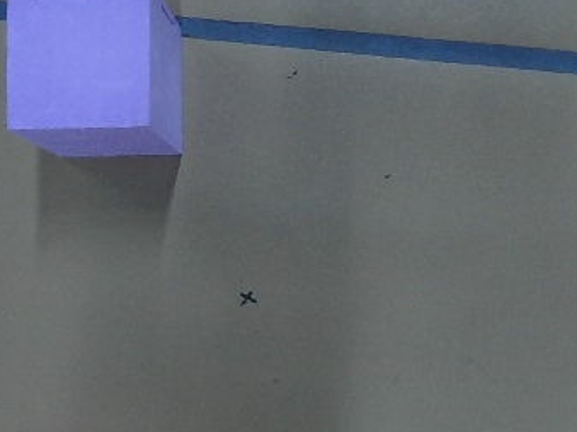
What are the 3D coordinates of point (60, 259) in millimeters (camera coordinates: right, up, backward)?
(-109, -21, -374)

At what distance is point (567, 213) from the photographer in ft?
1.172

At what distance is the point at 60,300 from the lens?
372mm

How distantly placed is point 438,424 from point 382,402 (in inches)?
1.05

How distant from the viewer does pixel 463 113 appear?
0.366 meters

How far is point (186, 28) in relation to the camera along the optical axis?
14.98 inches

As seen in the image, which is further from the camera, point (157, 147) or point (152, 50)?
point (157, 147)

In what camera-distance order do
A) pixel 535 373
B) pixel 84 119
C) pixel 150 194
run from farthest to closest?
pixel 150 194
pixel 535 373
pixel 84 119

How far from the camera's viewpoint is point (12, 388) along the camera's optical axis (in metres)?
0.369

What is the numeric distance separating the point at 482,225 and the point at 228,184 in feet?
0.386

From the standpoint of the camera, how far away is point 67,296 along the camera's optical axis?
37.1 cm

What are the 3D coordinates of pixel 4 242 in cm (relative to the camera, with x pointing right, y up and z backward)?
(-13.8, -1.3, -37.7)

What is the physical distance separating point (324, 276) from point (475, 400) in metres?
0.088

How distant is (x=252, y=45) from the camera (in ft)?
1.238

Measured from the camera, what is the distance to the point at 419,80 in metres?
0.369

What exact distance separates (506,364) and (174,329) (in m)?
0.152

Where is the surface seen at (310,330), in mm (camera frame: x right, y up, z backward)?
(10, -53, -360)

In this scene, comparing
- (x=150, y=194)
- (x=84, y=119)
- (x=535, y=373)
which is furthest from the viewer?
(x=150, y=194)

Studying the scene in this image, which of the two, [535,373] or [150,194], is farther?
[150,194]

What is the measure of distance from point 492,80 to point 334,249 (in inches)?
4.12

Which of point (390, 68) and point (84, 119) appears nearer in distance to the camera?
point (84, 119)

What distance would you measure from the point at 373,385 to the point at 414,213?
81 mm

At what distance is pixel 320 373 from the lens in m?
0.358
